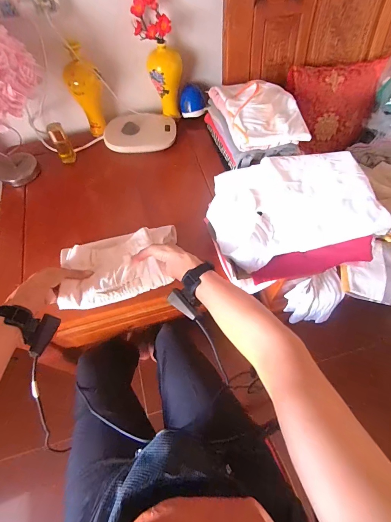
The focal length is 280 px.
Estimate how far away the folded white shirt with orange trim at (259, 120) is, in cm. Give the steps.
Endpoints: (208, 92), (310, 139)
True size ≈ 28.5 cm
Apparent size = √((310 - 208)² + (139 - 92)²) = 112 px
Depth = focal length · true size / apparent size = 280 · 28.5 / 112 = 71.2 cm
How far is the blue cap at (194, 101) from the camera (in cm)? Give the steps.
Endpoints: (192, 83), (192, 118)
True size ≈ 11.3 cm
Apparent size = 118 - 83 = 35 px
Depth = focal length · true size / apparent size = 280 · 11.3 / 35 = 90.4 cm
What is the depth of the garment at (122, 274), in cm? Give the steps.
Endpoints: (61, 266), (176, 236)
True size ≈ 26.4 cm
Apparent size = √((176 - 61)² + (266 - 236)²) = 119 px
Depth = focal length · true size / apparent size = 280 · 26.4 / 119 = 62.1 cm
